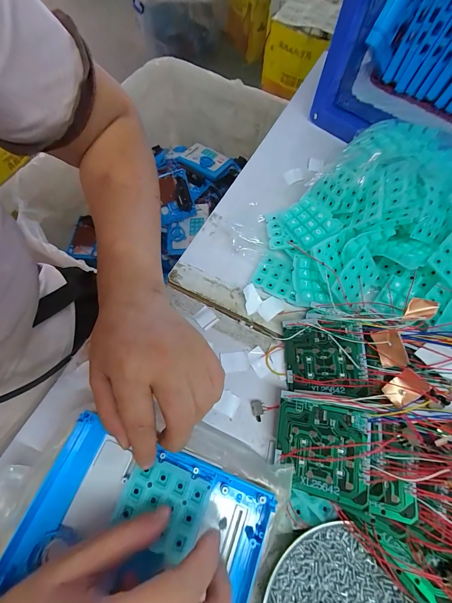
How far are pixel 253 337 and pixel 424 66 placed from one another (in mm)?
500

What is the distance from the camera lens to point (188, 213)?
2.798 ft

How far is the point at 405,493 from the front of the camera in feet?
0.664

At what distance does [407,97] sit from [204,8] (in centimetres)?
157.4

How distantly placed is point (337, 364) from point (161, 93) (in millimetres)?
1173

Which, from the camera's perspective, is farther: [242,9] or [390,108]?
[242,9]

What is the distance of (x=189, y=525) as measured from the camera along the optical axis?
198mm

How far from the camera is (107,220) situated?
10.02 inches

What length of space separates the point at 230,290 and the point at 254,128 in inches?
36.12

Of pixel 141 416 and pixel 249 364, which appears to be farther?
pixel 249 364

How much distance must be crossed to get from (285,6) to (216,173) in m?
0.837

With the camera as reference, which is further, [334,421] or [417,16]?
[417,16]

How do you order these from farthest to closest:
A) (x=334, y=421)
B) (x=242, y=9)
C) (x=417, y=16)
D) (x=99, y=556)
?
1. (x=242, y=9)
2. (x=417, y=16)
3. (x=334, y=421)
4. (x=99, y=556)

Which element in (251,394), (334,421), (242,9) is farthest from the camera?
(242,9)

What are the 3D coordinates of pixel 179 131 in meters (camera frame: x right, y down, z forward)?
(-0.189, -0.696, 1.150)

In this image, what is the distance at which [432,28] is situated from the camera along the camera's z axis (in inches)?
15.90

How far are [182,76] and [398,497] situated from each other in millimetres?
1206

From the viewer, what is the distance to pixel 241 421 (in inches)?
10.55

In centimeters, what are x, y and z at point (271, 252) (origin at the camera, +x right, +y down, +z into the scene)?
(5.3, -5.7, 32.7)

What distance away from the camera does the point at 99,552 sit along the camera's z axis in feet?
0.518

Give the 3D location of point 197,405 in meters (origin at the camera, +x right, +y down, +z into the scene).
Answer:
(-0.021, 0.074, 0.199)

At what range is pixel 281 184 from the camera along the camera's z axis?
0.387 meters

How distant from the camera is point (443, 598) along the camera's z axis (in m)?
0.180
